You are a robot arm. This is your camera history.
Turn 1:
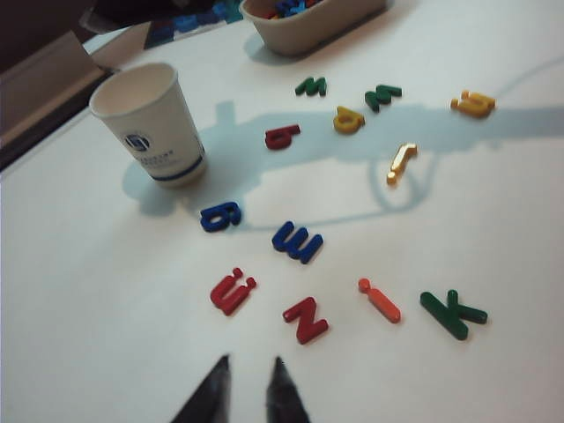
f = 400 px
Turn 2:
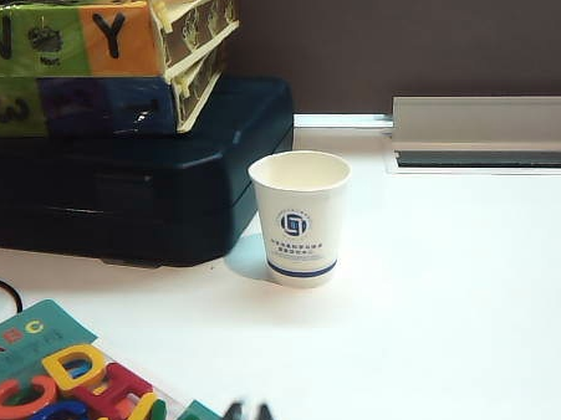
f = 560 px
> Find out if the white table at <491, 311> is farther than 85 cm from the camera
No.
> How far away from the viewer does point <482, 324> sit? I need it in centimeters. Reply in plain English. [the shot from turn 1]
It's 21.7 cm away.
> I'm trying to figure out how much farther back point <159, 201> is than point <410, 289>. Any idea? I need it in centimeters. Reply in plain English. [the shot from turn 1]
I'd say 11.1 cm.
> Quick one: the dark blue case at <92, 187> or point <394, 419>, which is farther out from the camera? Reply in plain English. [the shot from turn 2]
Looks like the dark blue case at <92, 187>.
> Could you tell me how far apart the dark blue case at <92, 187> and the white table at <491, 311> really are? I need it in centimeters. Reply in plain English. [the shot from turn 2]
It comes to 30.6 cm.
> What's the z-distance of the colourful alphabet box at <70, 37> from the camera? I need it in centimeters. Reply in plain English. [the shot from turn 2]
Its depth is about 41.6 cm.
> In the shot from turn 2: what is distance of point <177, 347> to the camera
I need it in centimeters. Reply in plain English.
I'd estimate 36.8 cm.
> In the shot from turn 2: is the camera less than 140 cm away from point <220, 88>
Yes.
